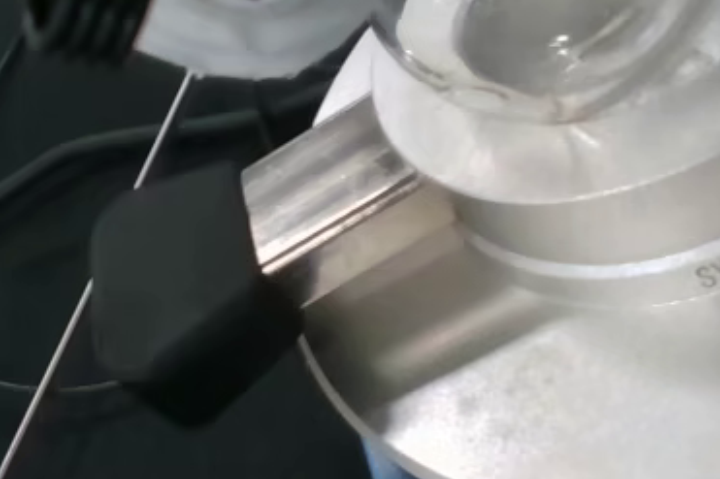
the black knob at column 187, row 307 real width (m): 0.031
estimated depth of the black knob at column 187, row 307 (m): 0.188
